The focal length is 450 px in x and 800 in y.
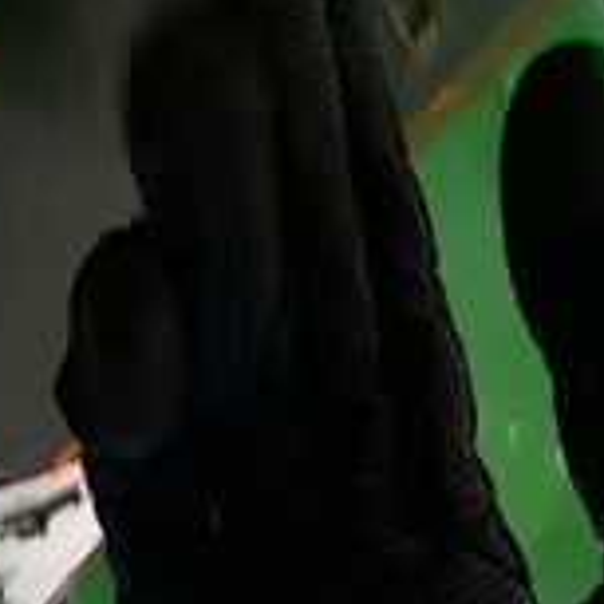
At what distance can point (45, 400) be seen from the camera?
0.673 ft

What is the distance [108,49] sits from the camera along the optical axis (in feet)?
0.384

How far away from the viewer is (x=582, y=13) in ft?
3.955

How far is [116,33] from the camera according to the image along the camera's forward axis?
0.116 metres
